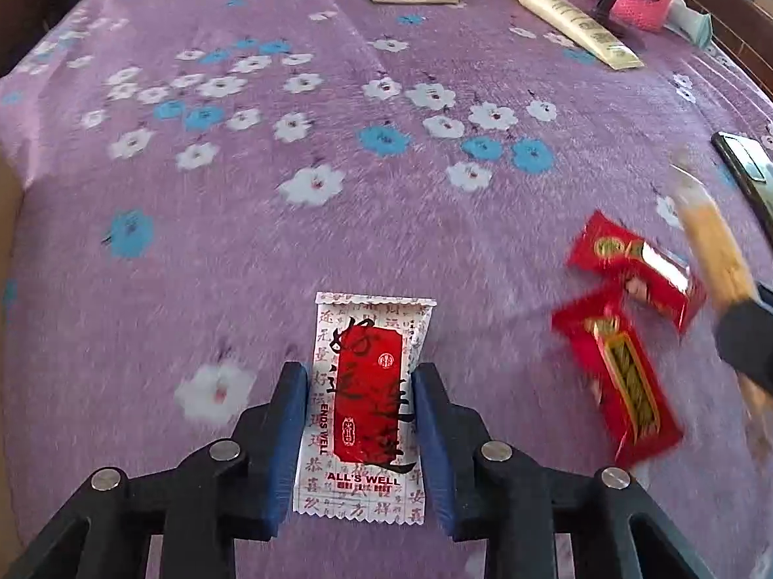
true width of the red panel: 0.8 inches
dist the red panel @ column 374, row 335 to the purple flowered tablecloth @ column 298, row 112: 5.2 inches
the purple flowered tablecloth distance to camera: 7.8 inches
